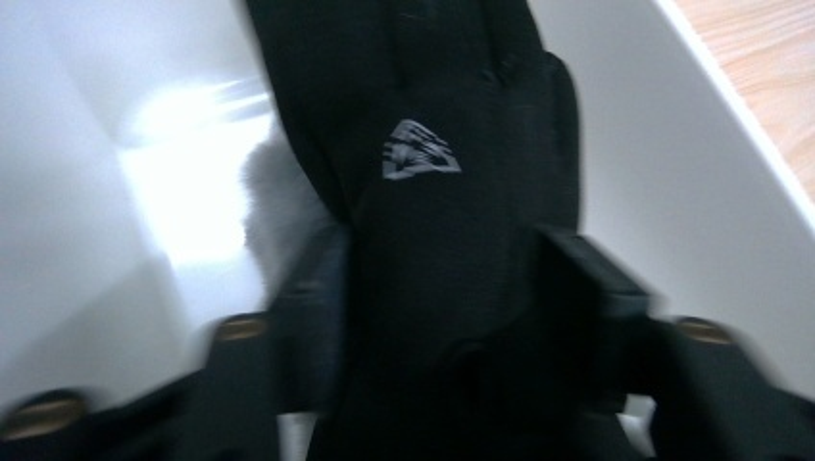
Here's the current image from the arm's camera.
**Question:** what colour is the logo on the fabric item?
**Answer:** the logo is a silvery grey.

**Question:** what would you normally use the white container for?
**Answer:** it's normally used for holding or storing things.

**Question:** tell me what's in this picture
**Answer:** a black fabric item that looks like a glove, with a small roughly triangular logo, lies in a shiny white container on a light wood-grain surface, with blurry dark gripper fingers at the bottom.

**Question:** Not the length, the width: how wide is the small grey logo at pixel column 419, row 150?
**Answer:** ~17 mm

